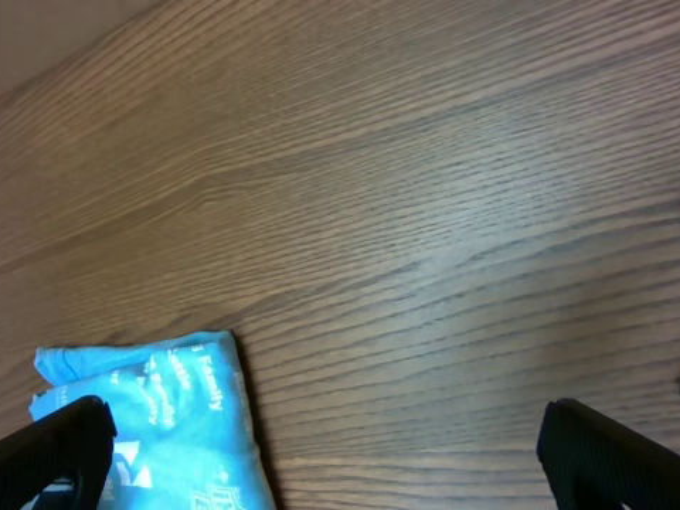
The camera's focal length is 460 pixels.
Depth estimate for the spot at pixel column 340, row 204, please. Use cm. 31.8 cm
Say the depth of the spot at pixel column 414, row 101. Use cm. 29.9 cm
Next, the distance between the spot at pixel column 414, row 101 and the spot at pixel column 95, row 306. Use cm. 32.3 cm
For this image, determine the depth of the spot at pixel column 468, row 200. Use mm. 287 mm
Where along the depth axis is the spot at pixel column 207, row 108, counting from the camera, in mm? 357 mm
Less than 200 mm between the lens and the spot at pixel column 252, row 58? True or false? false
